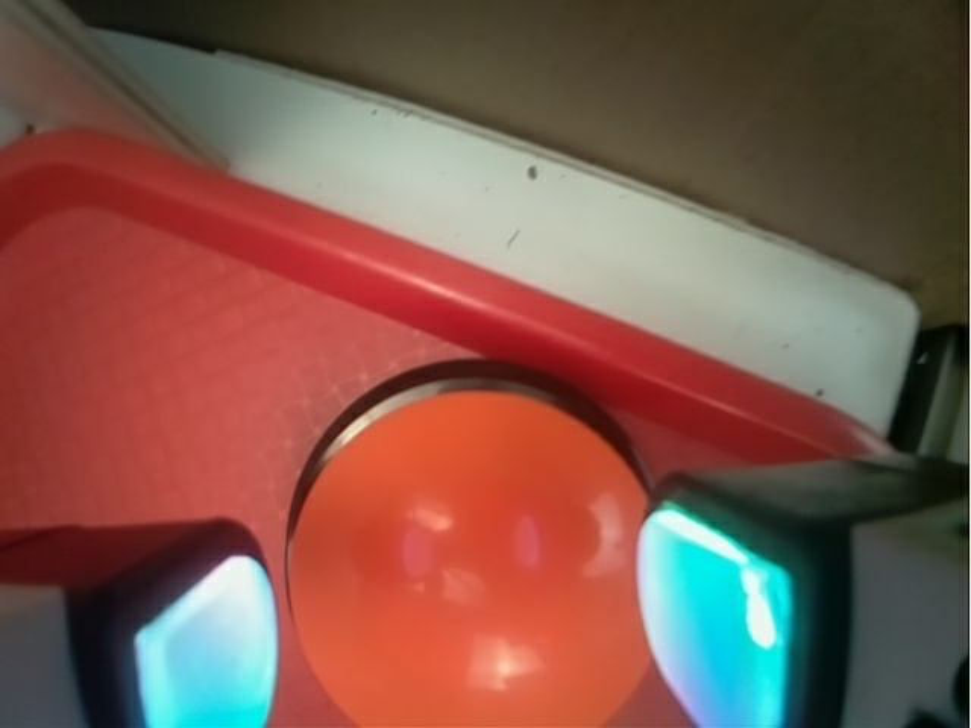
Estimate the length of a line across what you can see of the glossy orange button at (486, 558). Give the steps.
Actual size: about 6.4 cm
Opposite edges: (289, 558), (634, 558)
Size in the image = 634 - 289 = 345 px
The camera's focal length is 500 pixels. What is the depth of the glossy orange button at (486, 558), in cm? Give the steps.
Distance = focal length * actual size / size in the image = 500 * 6.4 / 345 = 9.3 cm
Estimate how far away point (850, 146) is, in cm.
9.8
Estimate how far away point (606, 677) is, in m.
0.088
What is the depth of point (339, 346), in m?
0.134
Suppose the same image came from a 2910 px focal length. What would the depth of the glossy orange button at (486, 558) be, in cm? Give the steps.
Distance = focal length * actual size / size in the image = 2910 * 6.4 / 345 = 54.0 cm
